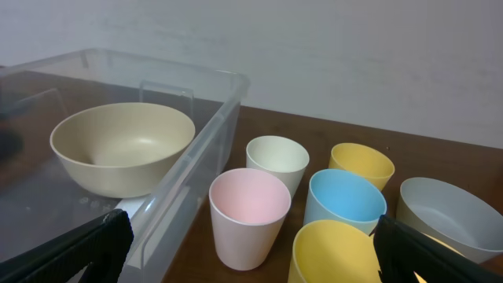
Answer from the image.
Query: Suppose the robot picks up the yellow cup at x=355, y=158, then the pink cup at x=250, y=200. Which way does its hand move between the picks, right or left?
Result: Left.
Query: If a person looks straight into the lens, is the yellow cup at x=355, y=158 on their right side relative to the pink cup at x=250, y=200?
Result: No.
Query: Would tapping the white bowl at x=119, y=142 from the left move it closer to the middle of the image?
Result: Yes.
Query: Turning the picture 90 degrees anticlockwise into portrait, which half would hold the white bowl at x=119, y=142, the bottom or top?
Result: Bottom.
